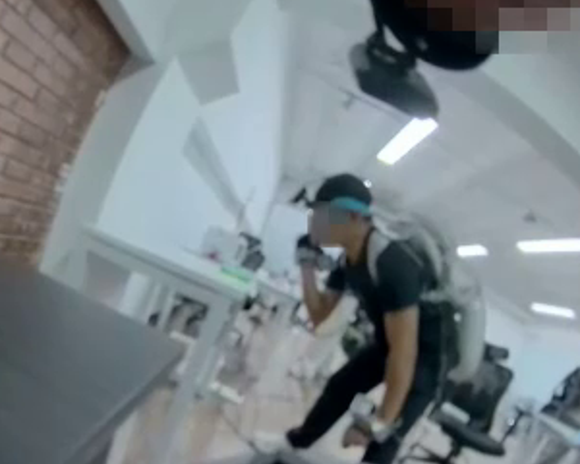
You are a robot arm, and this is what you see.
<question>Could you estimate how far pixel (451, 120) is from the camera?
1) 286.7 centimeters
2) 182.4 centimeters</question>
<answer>1</answer>
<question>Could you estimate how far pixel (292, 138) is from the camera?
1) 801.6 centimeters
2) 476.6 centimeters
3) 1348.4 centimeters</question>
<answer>2</answer>
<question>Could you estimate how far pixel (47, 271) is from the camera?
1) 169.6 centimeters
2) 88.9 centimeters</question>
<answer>2</answer>
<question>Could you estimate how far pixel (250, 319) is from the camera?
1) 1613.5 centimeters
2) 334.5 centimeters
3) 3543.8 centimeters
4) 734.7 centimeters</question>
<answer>2</answer>
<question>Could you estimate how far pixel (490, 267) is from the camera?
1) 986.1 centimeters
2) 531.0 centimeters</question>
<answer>2</answer>
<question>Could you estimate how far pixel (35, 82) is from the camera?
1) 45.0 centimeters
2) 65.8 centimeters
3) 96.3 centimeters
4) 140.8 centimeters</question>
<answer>2</answer>
